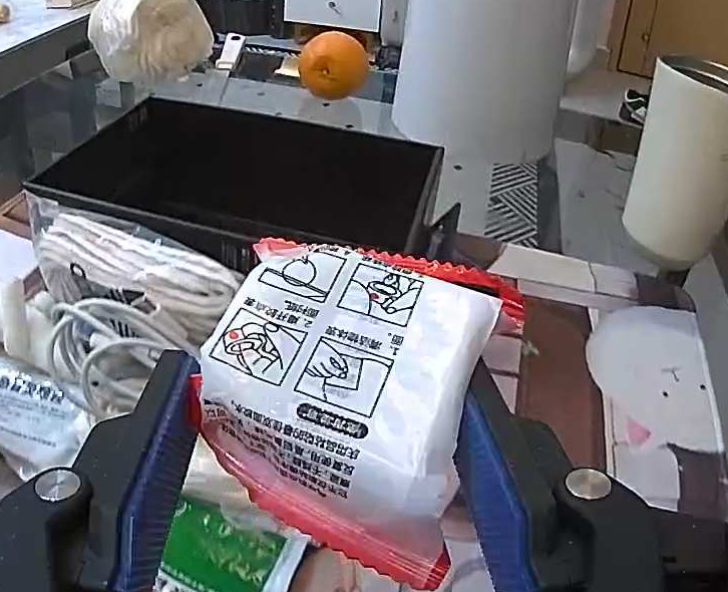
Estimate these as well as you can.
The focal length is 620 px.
Estimate the camera's range to the point at 528,450. Roughly is fine. Answer in a sentence. I'd say 0.09 metres.
Please tell me the depth of the point at 228,28 as seen from the camera. Roughly is fine. Tell me briefly. Close to 2.12 metres.
How much further away from here is the point at 540,219 than the point at 170,416? Roughly is fine. Tell me briefly. 0.32 metres.
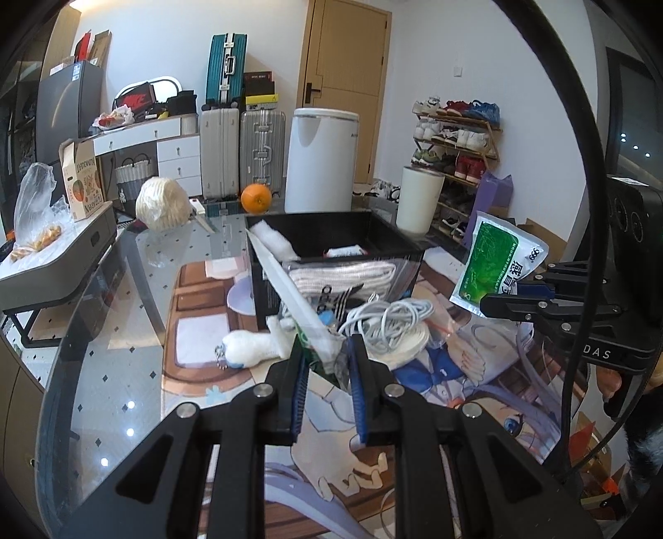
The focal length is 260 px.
Estimate the camera's range to the anime-print table mat at 456,373. Roughly is fine. Answer in a sentence. I'd say 0.21 metres.
Please tell me the depth of the green-and-white medicine sachet at 494,265 as seen from the camera. Roughly is fine. Tell me briefly. Close to 0.17 metres.
How much further away from here is the point at 162,156 than the point at 242,287? Roughly is fine. Tell me briefly. 1.13 metres.
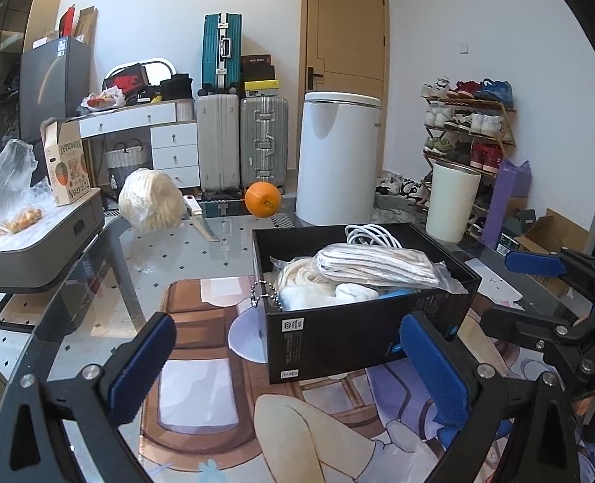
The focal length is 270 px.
Estimate the camera's range to the knife at 201,219. Roughly is fine. Answer in a sentence. I'd say 0.45 metres.
Please tell me the depth of the black box at 347,334 as seen from the camera. Roughly is fine. Tell me briefly. Close to 0.17 metres.
How much further away from here is the point at 172,163 than the point at 103,218? Roughly is fine. Tell me briefly. 0.71 metres.
